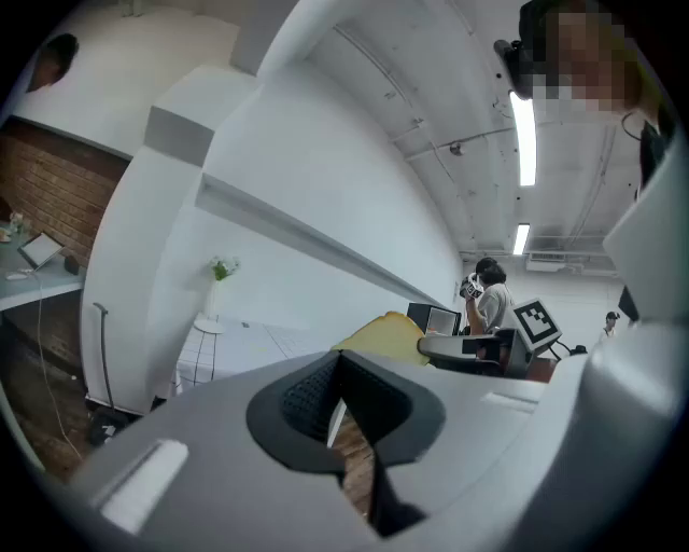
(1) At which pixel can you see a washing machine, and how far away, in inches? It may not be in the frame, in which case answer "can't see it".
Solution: can't see it
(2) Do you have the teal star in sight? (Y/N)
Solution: N
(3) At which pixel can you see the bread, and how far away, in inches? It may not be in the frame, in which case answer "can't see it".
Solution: column 382, row 336, 9.3 inches
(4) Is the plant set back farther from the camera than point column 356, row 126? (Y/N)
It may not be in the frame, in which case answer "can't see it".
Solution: N
